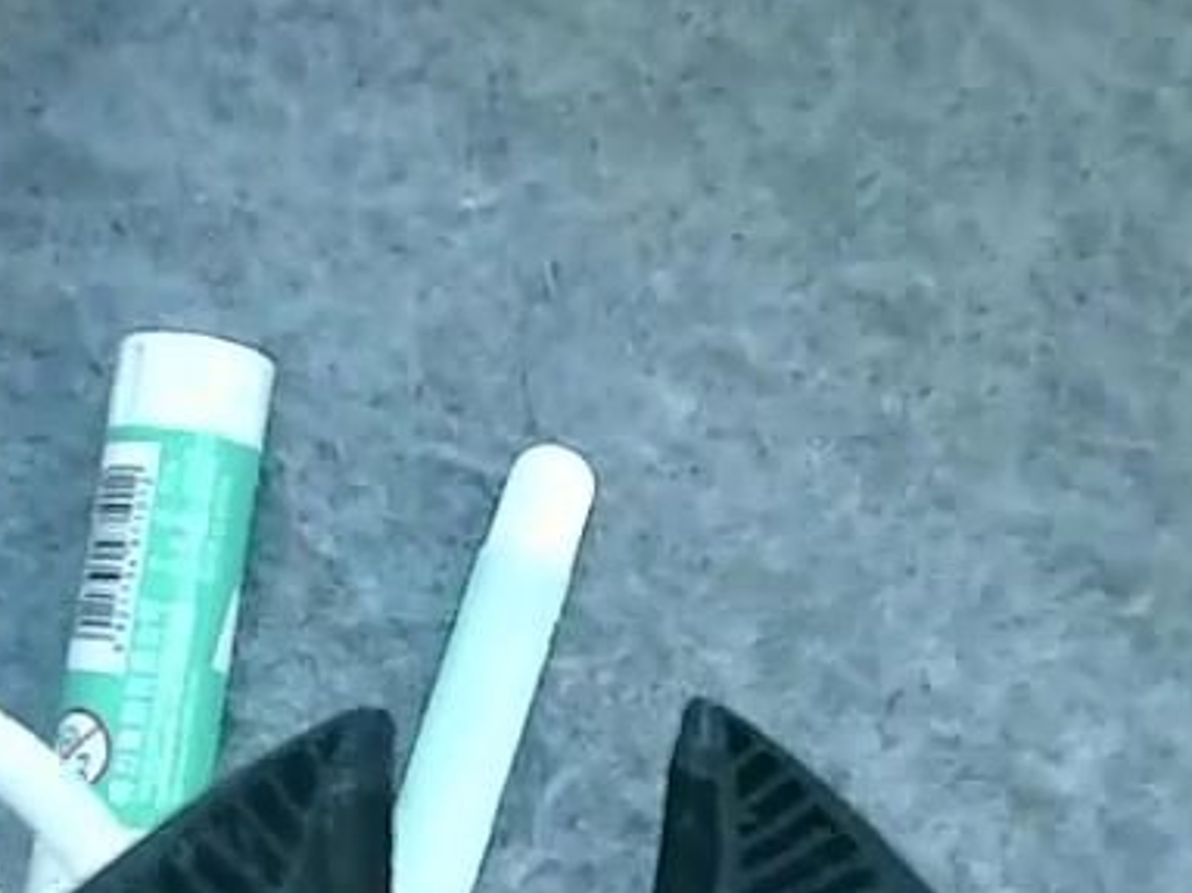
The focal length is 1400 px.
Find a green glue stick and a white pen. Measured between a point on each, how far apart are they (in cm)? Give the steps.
Green glue stick: at (172, 561), depth ≈ 16.8 cm
White pen: at (505, 595), depth ≈ 17.2 cm
Gap across the image ≈ 4.0 cm
Depth gap = 17.2 - 16.8 = 0.4 cm
Total distance = √(gap across the image² + depth gap²) = √(4.0² + 0.4²) = 4.0 cm
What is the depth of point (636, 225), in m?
0.193
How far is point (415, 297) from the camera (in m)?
0.192
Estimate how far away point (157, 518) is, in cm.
16.8
